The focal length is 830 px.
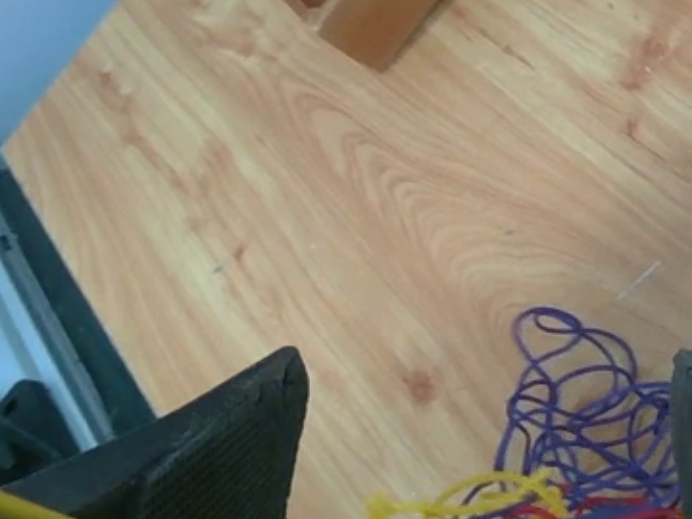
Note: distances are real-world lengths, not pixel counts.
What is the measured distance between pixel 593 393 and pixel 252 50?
0.908 feet

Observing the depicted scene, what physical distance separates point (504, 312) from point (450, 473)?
7.0 cm

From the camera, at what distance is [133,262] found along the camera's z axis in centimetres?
48.5

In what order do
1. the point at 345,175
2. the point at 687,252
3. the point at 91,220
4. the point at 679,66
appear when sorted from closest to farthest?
the point at 687,252
the point at 679,66
the point at 345,175
the point at 91,220

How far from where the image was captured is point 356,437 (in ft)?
1.212

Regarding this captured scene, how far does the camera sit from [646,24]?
1.108ft

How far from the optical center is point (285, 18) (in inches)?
18.46

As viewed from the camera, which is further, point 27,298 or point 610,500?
point 27,298

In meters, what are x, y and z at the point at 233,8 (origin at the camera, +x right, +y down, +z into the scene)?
(-0.061, -0.143, 0.496)

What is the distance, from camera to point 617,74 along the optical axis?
339mm

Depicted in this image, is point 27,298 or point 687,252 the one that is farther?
point 27,298

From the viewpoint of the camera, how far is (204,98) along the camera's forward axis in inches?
19.23

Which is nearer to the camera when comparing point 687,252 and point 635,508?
point 635,508

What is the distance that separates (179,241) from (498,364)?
205 millimetres

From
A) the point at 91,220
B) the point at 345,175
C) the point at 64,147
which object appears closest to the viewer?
the point at 345,175

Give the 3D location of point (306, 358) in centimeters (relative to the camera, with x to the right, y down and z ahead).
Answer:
(-1.6, 4.6, 39.8)

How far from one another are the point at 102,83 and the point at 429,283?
281 millimetres

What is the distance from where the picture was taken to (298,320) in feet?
1.332

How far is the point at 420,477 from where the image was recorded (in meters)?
0.345

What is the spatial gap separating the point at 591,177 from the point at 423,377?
0.111m

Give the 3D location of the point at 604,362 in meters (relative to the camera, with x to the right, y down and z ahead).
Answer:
(0.101, 0.040, 0.310)

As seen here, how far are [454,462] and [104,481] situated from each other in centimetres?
26.1

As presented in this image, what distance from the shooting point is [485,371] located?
1.115 ft
